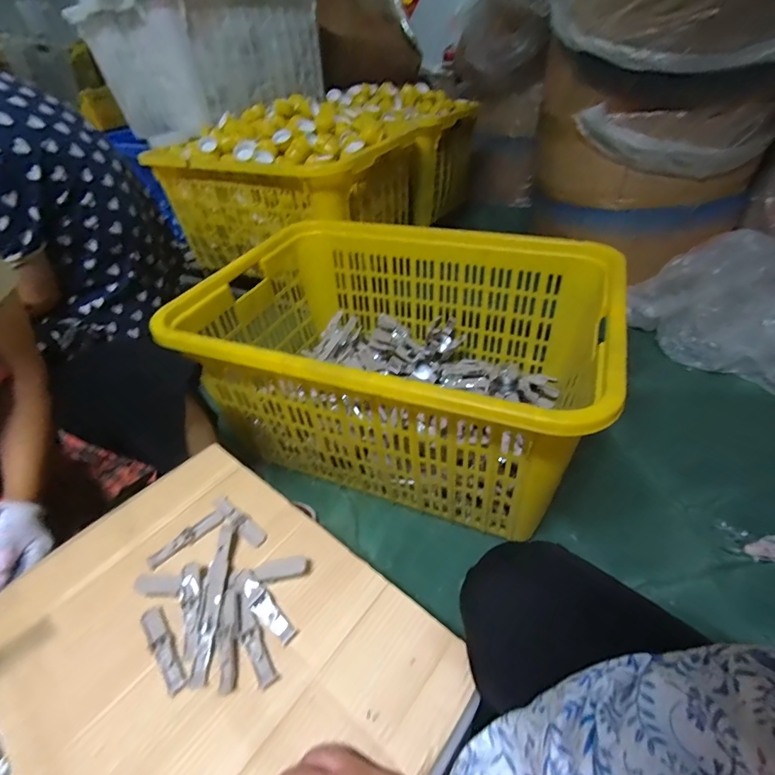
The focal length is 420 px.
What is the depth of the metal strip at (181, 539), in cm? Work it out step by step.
Edge pixels: (148, 565), (221, 513)
True size ≈ 11.6 cm
Size in pixels = √((221 − 148)² + (565 − 513)²) = 90 px
Distance = focal length × true size / size in pixels = 420 × 11.6 / 90 = 54.1 cm
